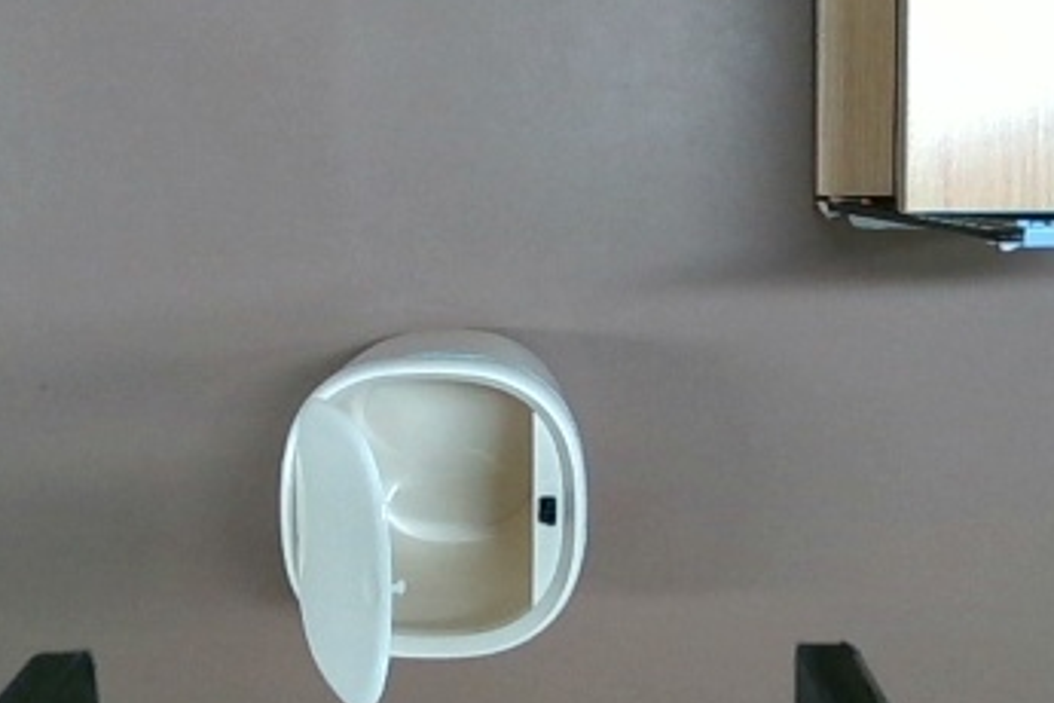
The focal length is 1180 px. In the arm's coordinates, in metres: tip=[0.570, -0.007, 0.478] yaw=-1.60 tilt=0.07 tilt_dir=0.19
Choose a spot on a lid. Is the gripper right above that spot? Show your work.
Lid: at (340, 487)
Where the gripper would land: (534, 277)
Gap right in the picture ~ -0.082 m
Gap up in the picture ~ -0.076 m
Picture right, in the arm's axes = (cos(yaw), sin(yaw)) = (cos(-1.60), sin(-1.60)) = (-0.029, -1.000)
Picture up, in the arm's axes = (-sin(yaw), cos(yaw)) = (1.000, -0.029)
Move = gap right * picture right + gap up * picture up = -0.082 * (-0.029, -1.000) + (-0.076) * (1.000, -0.029) = (-0.074, 0.084) m
Goal = tip + move = (0.570, -0.007) + (-0.074, 0.084) = (0.496, 0.077) m
Distance to move = sqrt((-0.074)**2 + 0.084**2) = 0.112 m
Lined up (within 0.02 m)? 0.112 >= 0.02, so no
